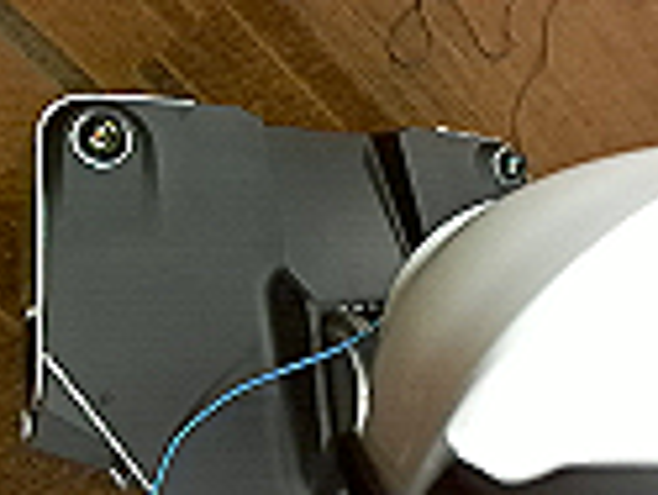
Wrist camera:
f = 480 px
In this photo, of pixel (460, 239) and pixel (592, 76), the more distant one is pixel (592, 76).
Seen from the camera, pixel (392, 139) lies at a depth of 650 mm.
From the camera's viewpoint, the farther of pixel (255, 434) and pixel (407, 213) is pixel (407, 213).
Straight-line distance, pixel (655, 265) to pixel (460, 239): 53 mm.
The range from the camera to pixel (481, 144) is 708 mm.
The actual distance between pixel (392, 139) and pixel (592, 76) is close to 1057 mm.
